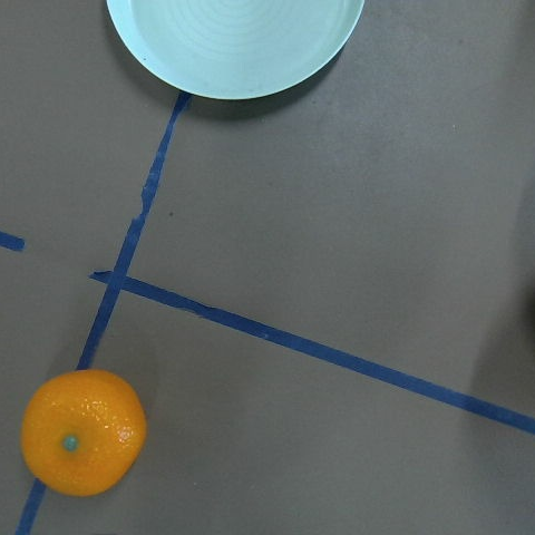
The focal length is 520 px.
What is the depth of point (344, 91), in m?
0.368
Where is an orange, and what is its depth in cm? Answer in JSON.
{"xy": [85, 418], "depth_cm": 30.2}
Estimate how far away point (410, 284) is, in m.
0.354
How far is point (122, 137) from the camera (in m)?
0.373
